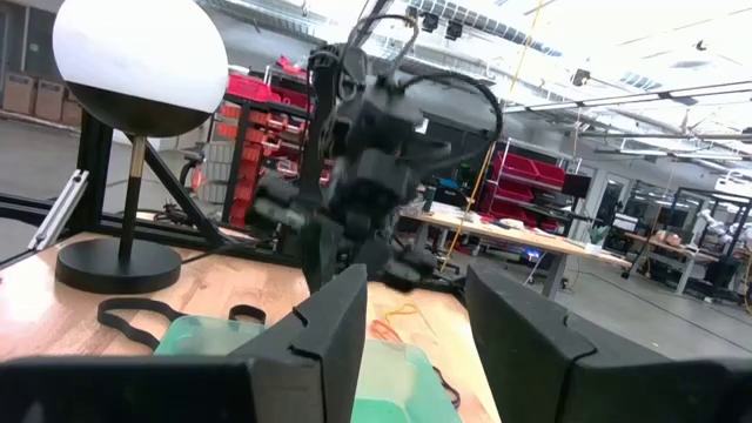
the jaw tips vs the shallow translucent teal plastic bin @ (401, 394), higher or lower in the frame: higher
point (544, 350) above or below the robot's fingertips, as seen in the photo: below
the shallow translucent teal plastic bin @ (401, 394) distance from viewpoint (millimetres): 424
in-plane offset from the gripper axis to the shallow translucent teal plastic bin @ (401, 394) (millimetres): 15 to the right, 280 down
